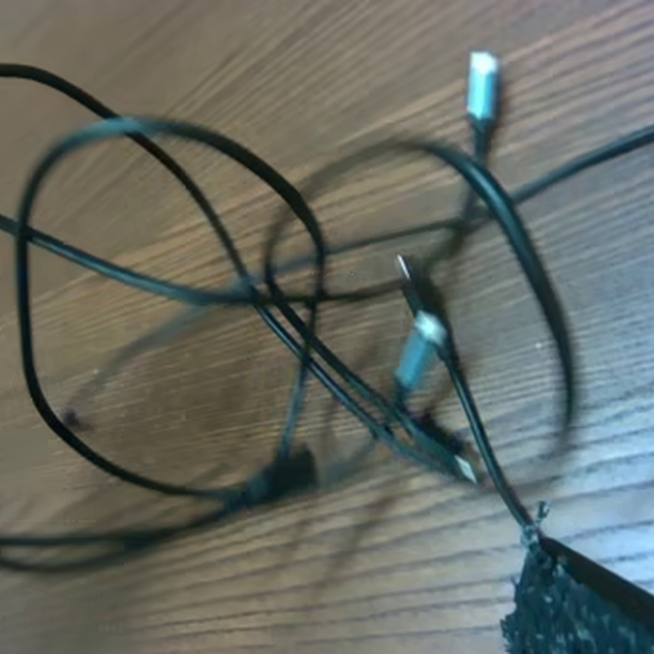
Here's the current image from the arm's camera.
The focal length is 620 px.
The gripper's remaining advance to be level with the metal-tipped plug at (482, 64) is 0.247 metres.
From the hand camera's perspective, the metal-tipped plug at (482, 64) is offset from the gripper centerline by 0.069 metres up.
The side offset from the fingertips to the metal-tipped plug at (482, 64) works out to 0.112 metres to the right.
